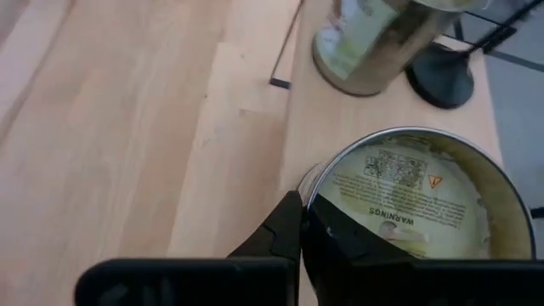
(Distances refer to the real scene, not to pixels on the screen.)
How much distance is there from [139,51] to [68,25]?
0.301 feet

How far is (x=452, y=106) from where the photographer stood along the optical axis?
0.246m

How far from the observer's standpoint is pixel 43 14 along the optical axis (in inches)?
13.70

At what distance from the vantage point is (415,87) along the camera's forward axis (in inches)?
9.69

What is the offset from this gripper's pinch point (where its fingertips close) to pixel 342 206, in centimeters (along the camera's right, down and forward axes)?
(2.1, 0.5, 1.7)

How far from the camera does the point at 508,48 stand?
202.5cm

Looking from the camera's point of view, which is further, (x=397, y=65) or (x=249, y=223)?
(x=249, y=223)

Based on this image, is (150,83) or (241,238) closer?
(241,238)

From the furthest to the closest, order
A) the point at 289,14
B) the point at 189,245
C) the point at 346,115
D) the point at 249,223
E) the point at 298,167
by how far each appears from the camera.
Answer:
the point at 289,14
the point at 249,223
the point at 189,245
the point at 346,115
the point at 298,167

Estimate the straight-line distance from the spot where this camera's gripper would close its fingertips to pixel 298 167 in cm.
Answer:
8.8

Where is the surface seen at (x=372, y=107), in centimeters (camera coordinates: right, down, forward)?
(8.3, -4.0, 23.1)

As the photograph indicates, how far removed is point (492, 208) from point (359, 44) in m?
0.125

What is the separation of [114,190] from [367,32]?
0.938 feet

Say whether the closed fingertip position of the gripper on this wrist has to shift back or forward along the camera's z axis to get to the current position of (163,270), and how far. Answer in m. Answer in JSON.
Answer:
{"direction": "back", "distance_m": 0.074}

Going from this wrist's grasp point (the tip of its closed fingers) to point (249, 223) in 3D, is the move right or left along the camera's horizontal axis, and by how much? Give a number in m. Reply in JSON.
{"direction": "left", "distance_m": 0.037}

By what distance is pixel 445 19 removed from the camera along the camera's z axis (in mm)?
160

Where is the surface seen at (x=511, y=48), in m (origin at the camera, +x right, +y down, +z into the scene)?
(1.766, -0.792, 2.033)

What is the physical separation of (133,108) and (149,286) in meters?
0.342

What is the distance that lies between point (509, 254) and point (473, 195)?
2.8 cm

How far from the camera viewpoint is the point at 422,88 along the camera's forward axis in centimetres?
24.2

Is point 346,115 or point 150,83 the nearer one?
point 346,115

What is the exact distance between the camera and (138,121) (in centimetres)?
32.9

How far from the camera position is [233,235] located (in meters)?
0.311

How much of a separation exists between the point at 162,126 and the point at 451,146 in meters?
0.301

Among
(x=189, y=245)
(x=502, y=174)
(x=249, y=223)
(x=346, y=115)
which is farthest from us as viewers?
(x=249, y=223)

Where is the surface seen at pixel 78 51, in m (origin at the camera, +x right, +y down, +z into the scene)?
(-0.241, -0.129, 0.342)

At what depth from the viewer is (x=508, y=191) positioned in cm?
11.9
